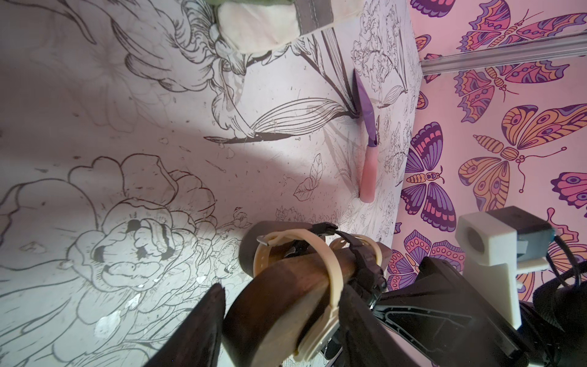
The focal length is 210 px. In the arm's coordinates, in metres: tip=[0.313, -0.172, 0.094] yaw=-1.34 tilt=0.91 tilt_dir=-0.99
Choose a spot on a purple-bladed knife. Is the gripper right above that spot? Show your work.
Purple-bladed knife: pixel (370, 167)
Where the gripper would land: (284, 296)
Offset right in the image ≈ 0.297 m
Offset up in the image ≈ 0.019 m
Image right, in the arm's axes = (cos(yaw), sin(yaw)) = (cos(-1.34), sin(-1.34)) = (0.229, -0.973)
Image up, in the arm's axes = (-sin(yaw), cos(yaw)) = (0.973, 0.229)
Move = offset right × image right + offset up × image up = 0.297 × (0.229, -0.973) + 0.019 × (0.973, 0.229) = (0.087, -0.285) m
Goal = tip + move = (0.313, -0.172) + (0.087, -0.285) = (0.400, -0.457) m
Length of the move = √(0.087² + (-0.285)²) = 0.298 m
Lined up (within 0.02 m)? 0.298 ≥ 0.02, so no
